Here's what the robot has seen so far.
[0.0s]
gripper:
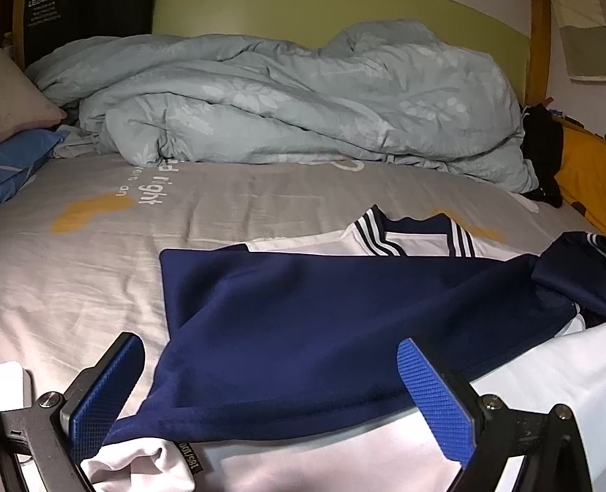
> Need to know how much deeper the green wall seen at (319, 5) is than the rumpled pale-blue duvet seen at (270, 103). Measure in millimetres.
It's 207 millimeters farther away.
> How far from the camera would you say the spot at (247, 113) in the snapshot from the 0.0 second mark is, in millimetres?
It's 507 millimeters away.
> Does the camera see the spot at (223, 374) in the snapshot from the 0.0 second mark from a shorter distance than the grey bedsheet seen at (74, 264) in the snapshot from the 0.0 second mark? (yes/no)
yes
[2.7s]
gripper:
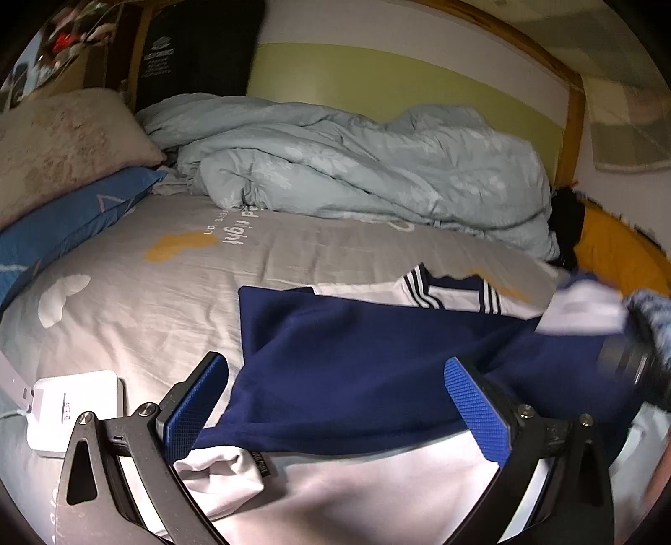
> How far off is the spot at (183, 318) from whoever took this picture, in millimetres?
Approximately 259 millimeters.
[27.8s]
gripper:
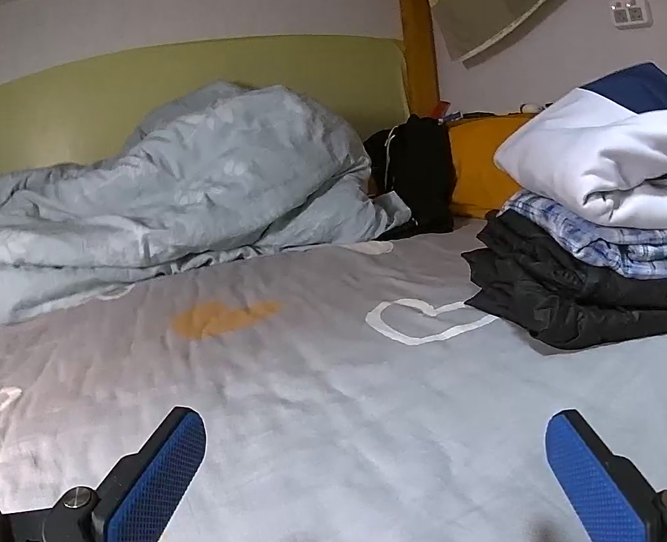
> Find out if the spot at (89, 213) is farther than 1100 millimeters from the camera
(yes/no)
no
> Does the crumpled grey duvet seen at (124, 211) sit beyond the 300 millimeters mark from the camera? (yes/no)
yes
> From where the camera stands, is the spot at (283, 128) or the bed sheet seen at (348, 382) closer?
The bed sheet seen at (348, 382) is closer to the camera.
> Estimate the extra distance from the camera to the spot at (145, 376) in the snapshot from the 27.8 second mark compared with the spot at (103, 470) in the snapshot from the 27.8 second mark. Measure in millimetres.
About 132 millimeters further away.
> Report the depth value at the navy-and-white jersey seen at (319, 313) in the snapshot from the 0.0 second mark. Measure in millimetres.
I'd say 253 millimeters.
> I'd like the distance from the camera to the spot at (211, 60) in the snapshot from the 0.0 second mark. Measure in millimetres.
Its depth is about 570 millimeters.
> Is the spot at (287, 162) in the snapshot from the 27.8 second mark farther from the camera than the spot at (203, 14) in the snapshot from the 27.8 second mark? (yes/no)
no
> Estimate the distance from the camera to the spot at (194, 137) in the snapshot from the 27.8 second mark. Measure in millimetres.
Around 705 millimeters.
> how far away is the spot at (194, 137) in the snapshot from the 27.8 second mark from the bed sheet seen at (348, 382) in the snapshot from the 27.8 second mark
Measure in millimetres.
Around 602 millimeters, point to point.
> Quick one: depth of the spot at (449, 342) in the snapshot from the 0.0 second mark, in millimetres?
228 millimeters from the camera.
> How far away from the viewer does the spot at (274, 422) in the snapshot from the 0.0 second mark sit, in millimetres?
The camera is 137 millimeters from the spot at (274, 422) in the snapshot from the 0.0 second mark.
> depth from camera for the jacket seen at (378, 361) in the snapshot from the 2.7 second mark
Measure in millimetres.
I'd say 248 millimeters.
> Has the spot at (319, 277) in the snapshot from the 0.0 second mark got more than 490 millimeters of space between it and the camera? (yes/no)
no
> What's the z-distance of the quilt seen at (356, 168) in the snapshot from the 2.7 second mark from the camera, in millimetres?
About 521 millimeters from the camera.
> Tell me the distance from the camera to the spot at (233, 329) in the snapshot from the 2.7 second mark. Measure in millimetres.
Depth: 264 millimeters.
